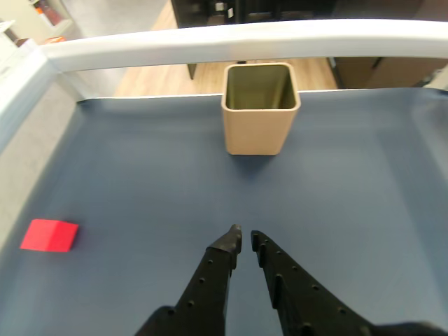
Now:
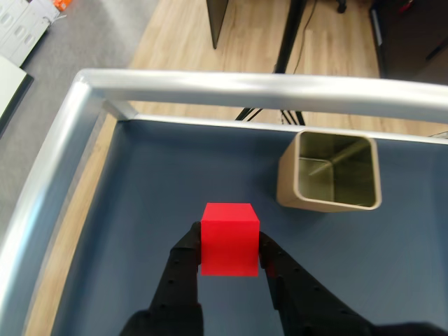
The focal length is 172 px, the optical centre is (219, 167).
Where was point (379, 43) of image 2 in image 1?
[333, 65]
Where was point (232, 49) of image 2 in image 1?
[207, 78]
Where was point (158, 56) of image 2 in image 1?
[140, 88]
